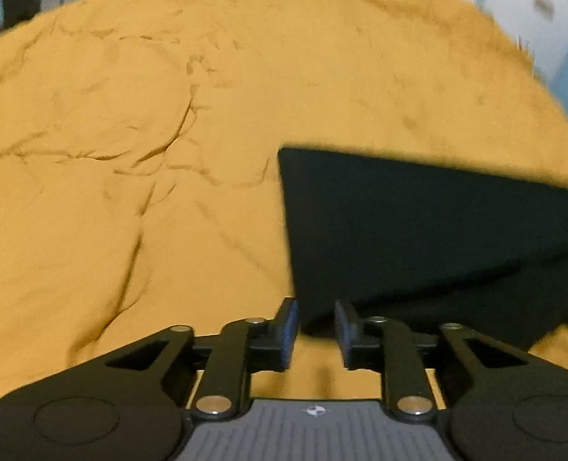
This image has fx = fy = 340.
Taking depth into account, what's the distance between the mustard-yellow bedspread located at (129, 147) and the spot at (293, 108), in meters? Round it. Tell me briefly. roughly 0.21 m
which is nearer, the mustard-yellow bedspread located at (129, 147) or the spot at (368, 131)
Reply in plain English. The mustard-yellow bedspread located at (129, 147), by the look of it.
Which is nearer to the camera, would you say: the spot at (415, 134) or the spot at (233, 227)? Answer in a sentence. That's the spot at (233, 227).
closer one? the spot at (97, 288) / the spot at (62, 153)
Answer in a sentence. I'd say the spot at (97, 288).
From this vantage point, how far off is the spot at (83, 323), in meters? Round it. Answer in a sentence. The spot at (83, 323) sits about 0.17 m away.
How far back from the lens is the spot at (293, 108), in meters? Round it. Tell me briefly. Roughly 0.43 m from the viewpoint.
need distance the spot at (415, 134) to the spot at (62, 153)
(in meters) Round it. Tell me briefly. approx 0.45 m
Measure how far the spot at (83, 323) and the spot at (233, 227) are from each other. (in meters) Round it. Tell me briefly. About 0.14 m apart.
